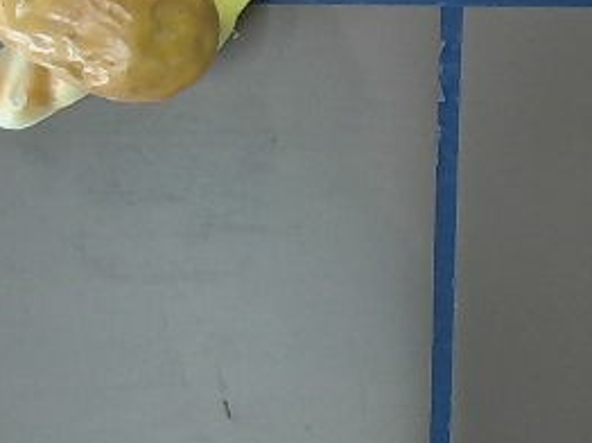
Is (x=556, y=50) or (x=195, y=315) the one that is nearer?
(x=556, y=50)

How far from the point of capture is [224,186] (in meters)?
0.473

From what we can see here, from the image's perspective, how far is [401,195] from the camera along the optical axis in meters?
0.466

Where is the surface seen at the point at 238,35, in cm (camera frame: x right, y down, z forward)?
(-2.5, -8.1, 46.2)

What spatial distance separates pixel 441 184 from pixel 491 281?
0.050 metres

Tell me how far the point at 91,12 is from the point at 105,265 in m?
0.137

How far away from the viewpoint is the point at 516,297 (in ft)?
1.537

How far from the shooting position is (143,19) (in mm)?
386

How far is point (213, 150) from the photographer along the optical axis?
18.55 inches

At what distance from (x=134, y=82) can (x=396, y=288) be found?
0.153 metres

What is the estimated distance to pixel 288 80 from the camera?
464mm

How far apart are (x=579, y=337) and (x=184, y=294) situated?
7.16 inches

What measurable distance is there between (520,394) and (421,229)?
0.294 feet

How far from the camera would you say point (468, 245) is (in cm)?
46.7

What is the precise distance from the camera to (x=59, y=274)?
1.595 feet

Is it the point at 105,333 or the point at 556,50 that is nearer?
the point at 556,50

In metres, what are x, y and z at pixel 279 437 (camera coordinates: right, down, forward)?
(-0.008, 0.101, 0.485)

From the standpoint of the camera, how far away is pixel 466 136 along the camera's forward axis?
46.0 centimetres

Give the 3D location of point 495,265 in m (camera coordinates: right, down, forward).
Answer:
(0.090, 0.020, 0.467)

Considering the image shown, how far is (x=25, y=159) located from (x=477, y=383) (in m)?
0.227

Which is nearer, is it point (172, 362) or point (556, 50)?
point (556, 50)
